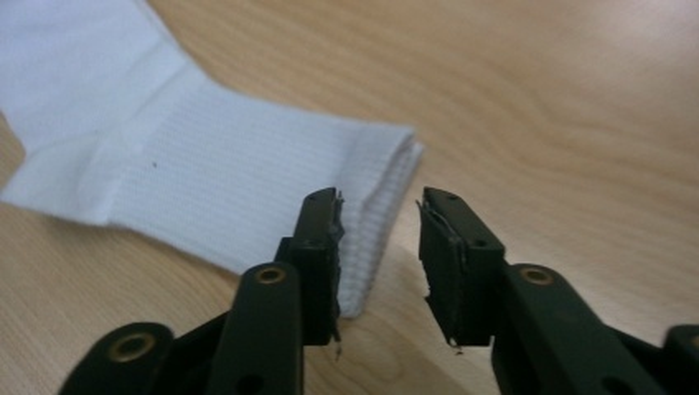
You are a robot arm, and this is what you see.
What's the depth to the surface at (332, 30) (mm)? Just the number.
182
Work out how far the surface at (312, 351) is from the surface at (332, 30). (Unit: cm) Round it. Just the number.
15
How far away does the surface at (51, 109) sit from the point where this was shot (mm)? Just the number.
172
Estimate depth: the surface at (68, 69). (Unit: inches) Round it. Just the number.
7
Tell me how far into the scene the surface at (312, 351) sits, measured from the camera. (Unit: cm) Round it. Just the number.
13
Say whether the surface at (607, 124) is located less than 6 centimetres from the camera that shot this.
no
